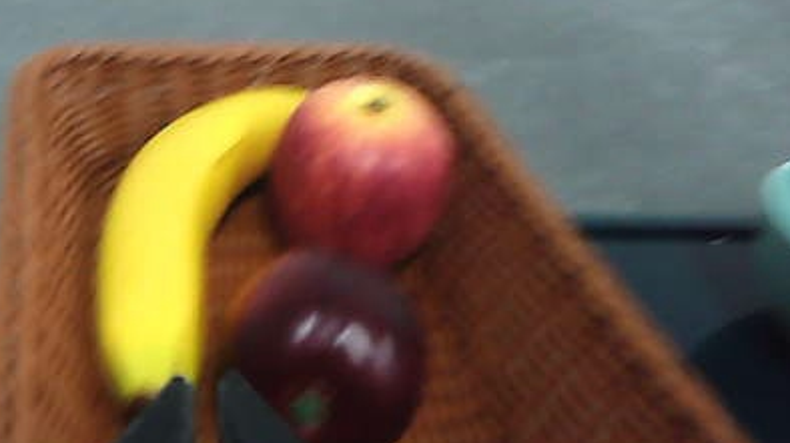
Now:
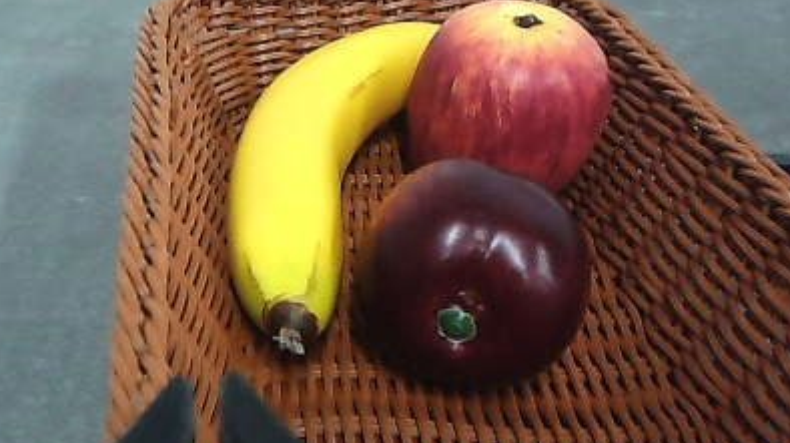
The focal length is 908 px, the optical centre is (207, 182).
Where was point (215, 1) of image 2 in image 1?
[85, 62]
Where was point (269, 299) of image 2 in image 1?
[134, 381]
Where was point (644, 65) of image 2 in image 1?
[483, 143]
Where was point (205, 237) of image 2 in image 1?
[72, 319]
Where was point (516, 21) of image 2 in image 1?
[367, 105]
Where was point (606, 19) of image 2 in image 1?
[451, 92]
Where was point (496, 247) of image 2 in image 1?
[342, 341]
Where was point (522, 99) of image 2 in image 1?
[372, 182]
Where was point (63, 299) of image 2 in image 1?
out of view
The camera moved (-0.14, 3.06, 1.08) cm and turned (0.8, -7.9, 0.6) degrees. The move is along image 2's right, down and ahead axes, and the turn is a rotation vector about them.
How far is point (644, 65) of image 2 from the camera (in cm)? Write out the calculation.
Same point in image 1: (483, 143)
Lens distortion: small
With the camera's turn undone = (483, 143) rotated by (-0.8, 7.9, -0.6) degrees = (626, 150)
Parallax in y = 150 − 65 = 85 px
Pixels from centre = 150 − 182 = -32 px
Depth = (focal length × move down − pixels from centre × move ahead) / parallax = (908 × 3.06 − (-32) × 1.08) / 85 = (2778.48 − (-34.56)) / 85 = 2813.04 / 85 = 33.1 cm
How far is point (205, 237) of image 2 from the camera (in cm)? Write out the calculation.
Same point in image 1: (72, 319)
Lens distortion: small
With the camera's turn undone = (72, 319) rotated by (-0.8, 7.9, -0.6) degrees = (200, 331)
Parallax in y = 331 − 237 = 94 px
Pixels from centre = 331 − 182 = 149 px
Depth = (focal length × move down − pixels from centre × move ahead) / parallax = (908 × 3.06 − 149 × 1.08) / 94 = (2778.48 − 160.92) / 94 = 2617.56 / 94 = 27.8 cm
